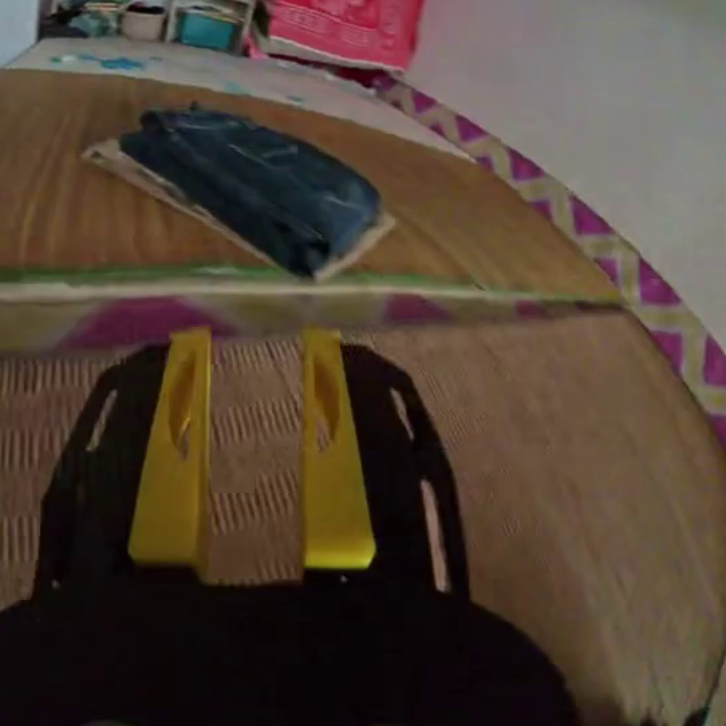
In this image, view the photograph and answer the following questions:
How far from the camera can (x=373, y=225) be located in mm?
787

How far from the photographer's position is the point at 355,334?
0.570 meters

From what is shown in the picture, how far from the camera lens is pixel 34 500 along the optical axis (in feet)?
0.771

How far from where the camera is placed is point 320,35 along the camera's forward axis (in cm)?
196.6

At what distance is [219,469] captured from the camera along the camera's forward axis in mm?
350

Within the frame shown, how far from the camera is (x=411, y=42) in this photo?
219.2 centimetres

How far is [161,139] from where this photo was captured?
55.7cm

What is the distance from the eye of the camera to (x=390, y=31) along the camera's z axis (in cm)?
209.1
